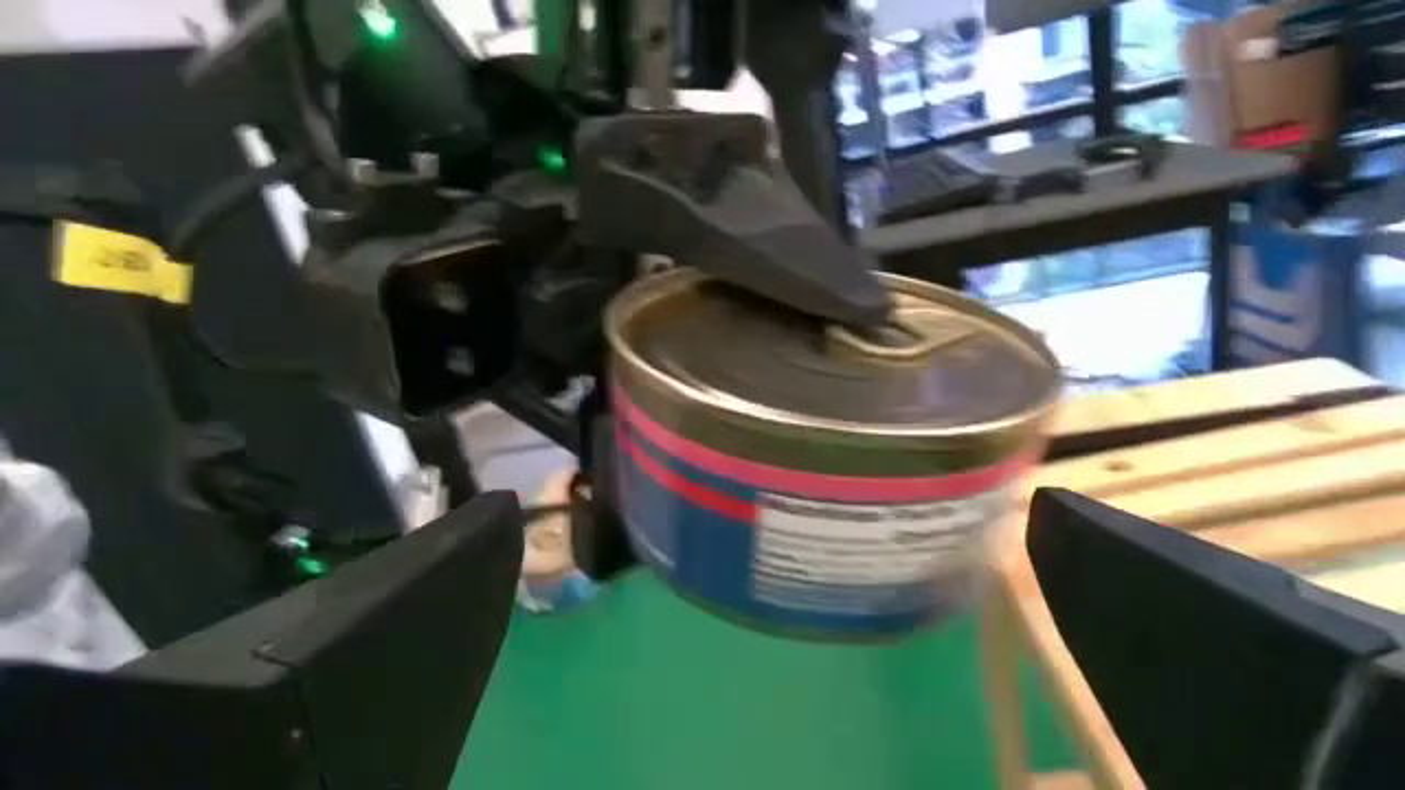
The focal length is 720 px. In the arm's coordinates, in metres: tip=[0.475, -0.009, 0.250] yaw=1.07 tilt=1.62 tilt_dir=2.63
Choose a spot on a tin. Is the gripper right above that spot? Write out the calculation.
Tin: pixel (826, 457)
Spot straight below the gripper: below the picture
Gap right in the picture ≈ 0.008 m
Gap up in the picture ≈ 0.010 m
Picture right, in the arm's axes = (cos(yaw), sin(yaw)) = (cos(1.07), sin(1.07)) = (0.480, 0.877)
Picture up, in the arm's axes = (-sin(yaw), cos(yaw)) = (-0.877, 0.480)
Move = gap right · picture right + gap up · picture up = 0.008 · (0.480, 0.877) + 0.010 · (-0.877, 0.480) = (-0.005, 0.012) m
New position = tip + move = (0.475, -0.009) + (-0.005, 0.012) = (0.470, 0.003) m
Distance to move = √((-0.005)² + 0.012²) = 0.013 m
Lined up (within 0.02 m)? 0.013 < 0.02, so yes
